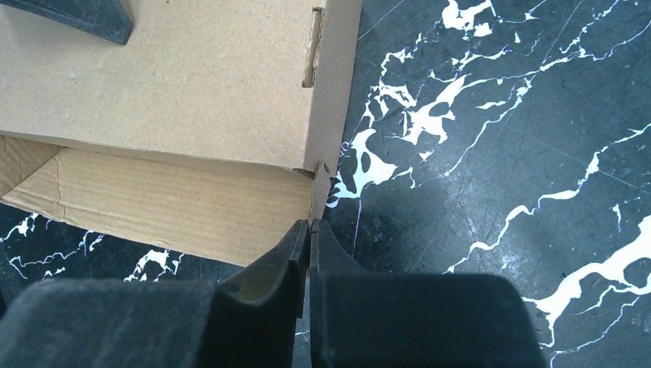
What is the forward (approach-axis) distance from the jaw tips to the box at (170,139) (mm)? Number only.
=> 20
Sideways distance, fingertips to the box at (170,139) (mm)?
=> left: 55
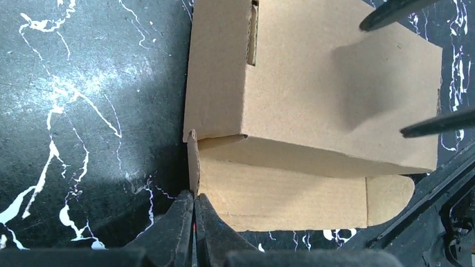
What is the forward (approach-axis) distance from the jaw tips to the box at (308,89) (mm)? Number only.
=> 40
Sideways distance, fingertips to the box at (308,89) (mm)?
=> right: 57
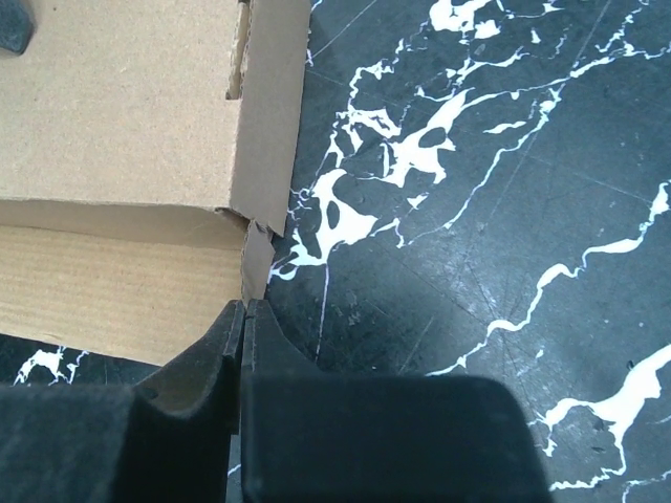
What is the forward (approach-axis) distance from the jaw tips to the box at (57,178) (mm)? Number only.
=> 24
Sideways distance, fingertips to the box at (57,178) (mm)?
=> left: 56
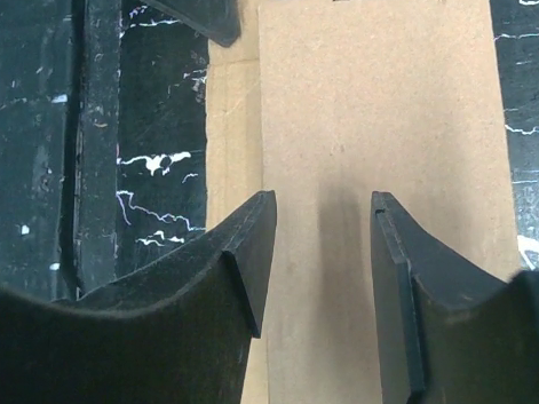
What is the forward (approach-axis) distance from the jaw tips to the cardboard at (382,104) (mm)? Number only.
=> 47
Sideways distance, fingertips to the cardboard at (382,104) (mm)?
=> right: 22
